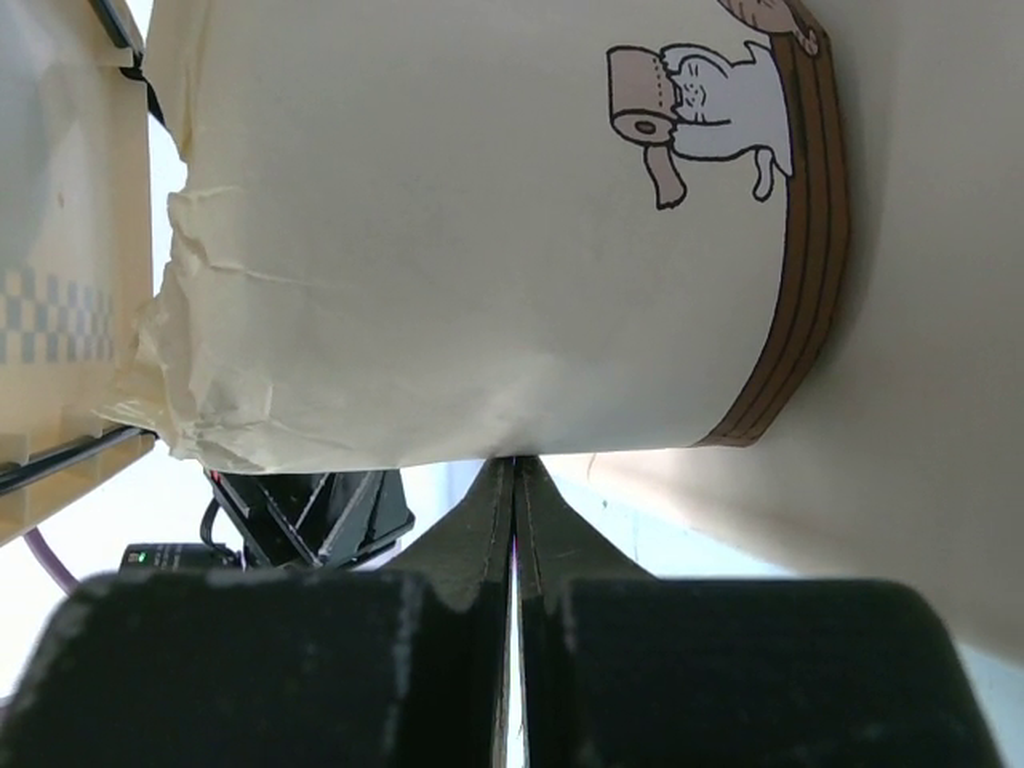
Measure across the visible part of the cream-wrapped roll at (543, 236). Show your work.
Actual span ~ 12.7 cm
Edge pixels: (173, 236), (848, 236)
Apparent span = 848 - 173 = 675 px
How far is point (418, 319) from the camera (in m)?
0.108
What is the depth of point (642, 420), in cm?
13.2
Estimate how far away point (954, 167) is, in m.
0.112
